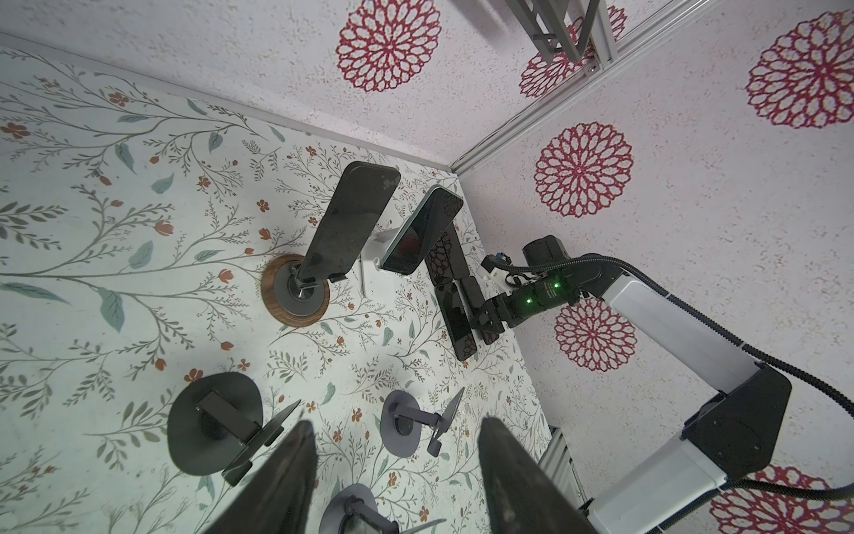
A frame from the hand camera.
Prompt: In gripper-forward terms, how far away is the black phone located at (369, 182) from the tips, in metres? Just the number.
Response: 0.225

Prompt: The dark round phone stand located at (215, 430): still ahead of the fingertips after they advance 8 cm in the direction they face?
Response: Yes

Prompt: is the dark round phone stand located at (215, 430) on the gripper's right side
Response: No

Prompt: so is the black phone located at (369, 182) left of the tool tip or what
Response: Yes

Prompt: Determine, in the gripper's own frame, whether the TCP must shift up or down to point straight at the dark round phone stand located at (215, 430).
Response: down

